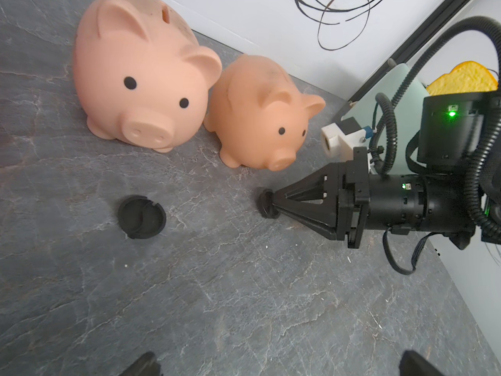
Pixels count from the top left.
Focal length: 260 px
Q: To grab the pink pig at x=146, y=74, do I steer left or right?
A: From what I can see, left.
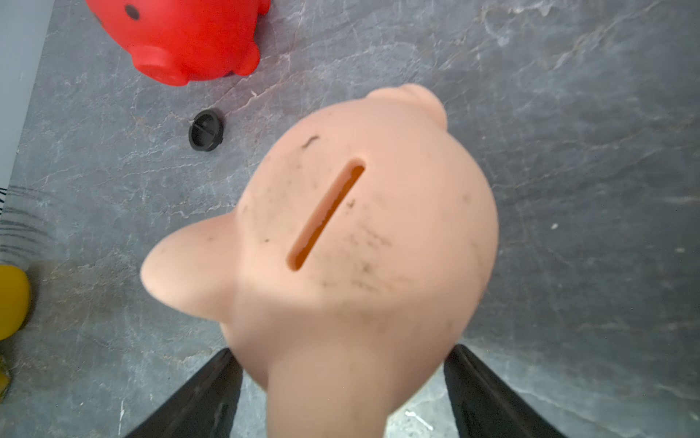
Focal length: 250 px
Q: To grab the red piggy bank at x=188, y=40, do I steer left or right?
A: From what I can see, left.
